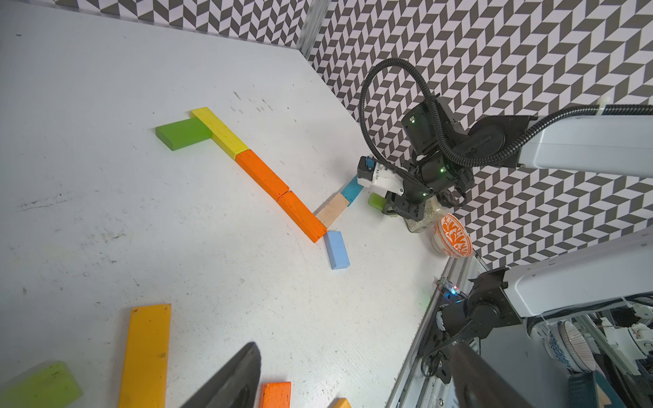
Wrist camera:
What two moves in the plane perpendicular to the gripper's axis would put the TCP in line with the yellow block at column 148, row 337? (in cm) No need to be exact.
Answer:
left 18 cm / down 10 cm
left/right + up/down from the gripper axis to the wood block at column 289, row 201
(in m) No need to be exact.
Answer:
left 0.09 m / down 0.06 m
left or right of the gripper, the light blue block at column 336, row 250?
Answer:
left
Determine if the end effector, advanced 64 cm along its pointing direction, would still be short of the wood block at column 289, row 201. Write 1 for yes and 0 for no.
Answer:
0
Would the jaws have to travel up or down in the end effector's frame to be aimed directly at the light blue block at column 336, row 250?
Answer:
down
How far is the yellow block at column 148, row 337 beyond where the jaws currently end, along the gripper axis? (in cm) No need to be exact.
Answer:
8 cm
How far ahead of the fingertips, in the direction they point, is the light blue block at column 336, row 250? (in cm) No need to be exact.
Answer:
26 cm
